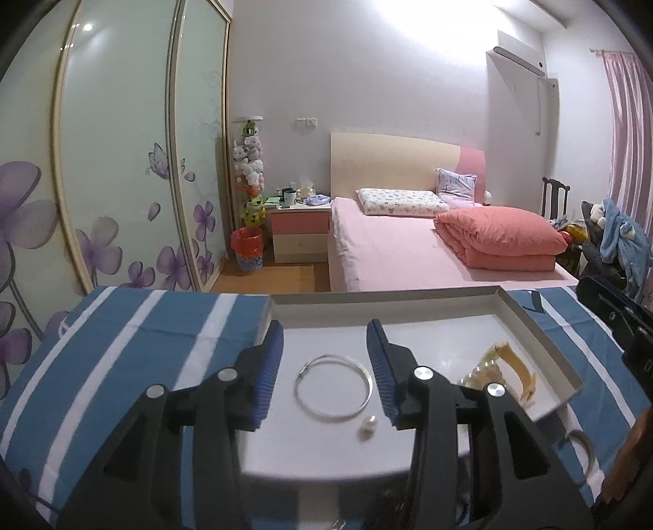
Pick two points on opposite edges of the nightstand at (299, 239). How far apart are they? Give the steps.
Physical size ~ 44.8 cm
Opposite edges: (298, 204), (300, 261)
Apparent size = sqrt((300 - 298)**2 + (261 - 204)**2) = 57 px
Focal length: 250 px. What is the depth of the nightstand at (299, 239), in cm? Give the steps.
Distance from the camera = focal length * physical size / apparent size = 250 * 44.8 / 57 = 196.5 cm
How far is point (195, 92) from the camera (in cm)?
116.0
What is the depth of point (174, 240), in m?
1.219
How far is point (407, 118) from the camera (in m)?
1.782
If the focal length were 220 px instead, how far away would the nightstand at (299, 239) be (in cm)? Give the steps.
Distance from the camera = focal length * physical size / apparent size = 220 * 44.8 / 57 = 172.9 cm
